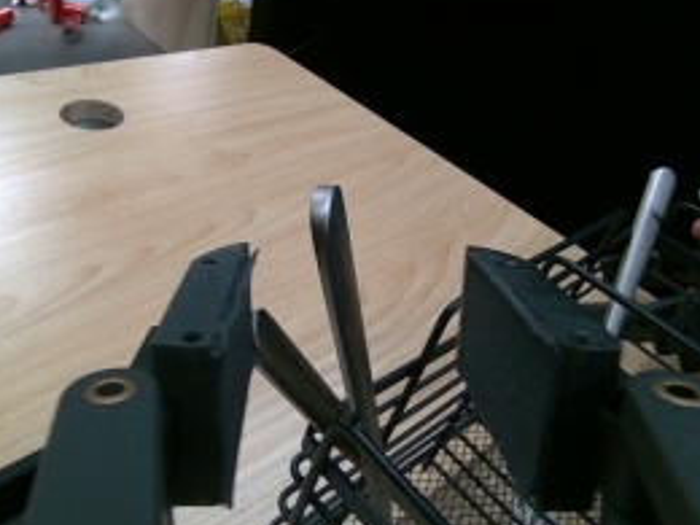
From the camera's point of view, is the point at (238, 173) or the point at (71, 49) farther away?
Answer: The point at (71, 49) is the farther one.
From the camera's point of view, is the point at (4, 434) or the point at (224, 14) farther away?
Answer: The point at (224, 14) is the farther one.
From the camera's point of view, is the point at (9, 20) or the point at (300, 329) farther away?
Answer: The point at (9, 20) is the farther one.
